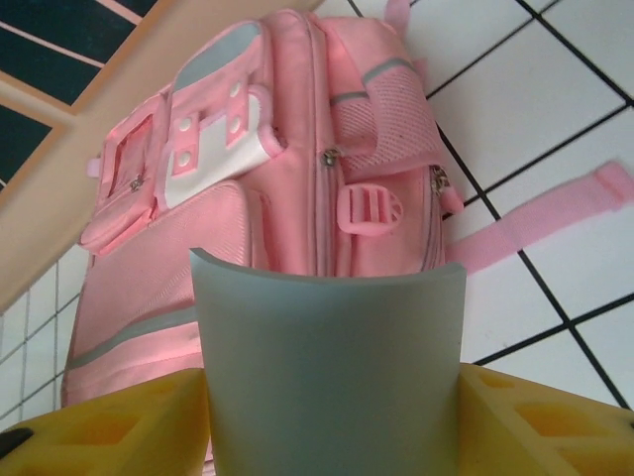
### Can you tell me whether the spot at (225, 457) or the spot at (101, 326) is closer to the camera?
the spot at (225, 457)

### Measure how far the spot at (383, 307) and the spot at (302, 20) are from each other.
13.0 in

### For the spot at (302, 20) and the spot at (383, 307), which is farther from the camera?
the spot at (302, 20)

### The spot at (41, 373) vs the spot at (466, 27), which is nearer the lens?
the spot at (466, 27)

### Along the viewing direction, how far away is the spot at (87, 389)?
11.2 in

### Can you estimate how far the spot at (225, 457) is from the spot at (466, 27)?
13.9 in

